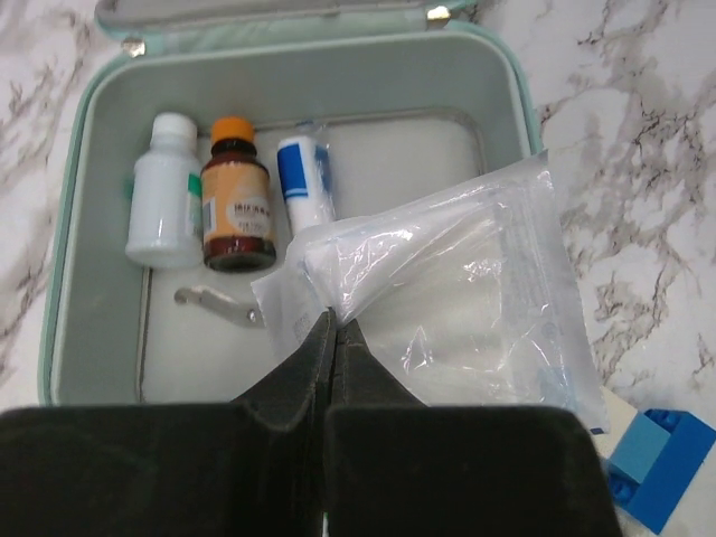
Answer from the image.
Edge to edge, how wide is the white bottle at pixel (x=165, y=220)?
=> ~1.6 inches.
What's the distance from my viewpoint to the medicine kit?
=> ~11.7 inches.
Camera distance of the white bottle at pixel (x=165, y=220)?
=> ~10.5 inches.
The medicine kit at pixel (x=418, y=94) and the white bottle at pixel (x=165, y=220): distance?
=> ~7.3 inches.
